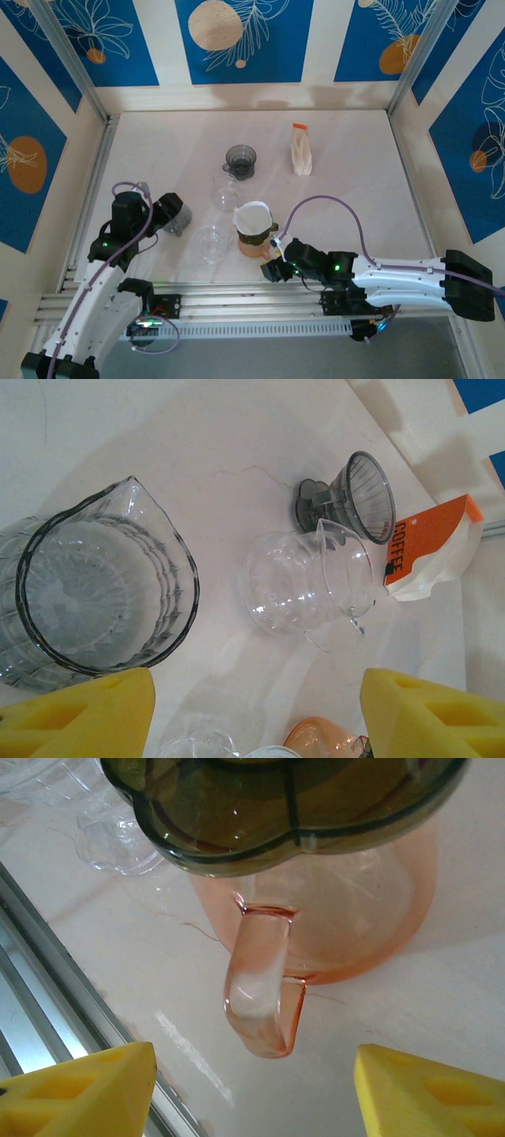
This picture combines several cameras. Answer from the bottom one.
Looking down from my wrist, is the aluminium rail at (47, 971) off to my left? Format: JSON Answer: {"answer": true}
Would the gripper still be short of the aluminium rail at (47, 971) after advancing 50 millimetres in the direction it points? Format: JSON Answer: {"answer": true}
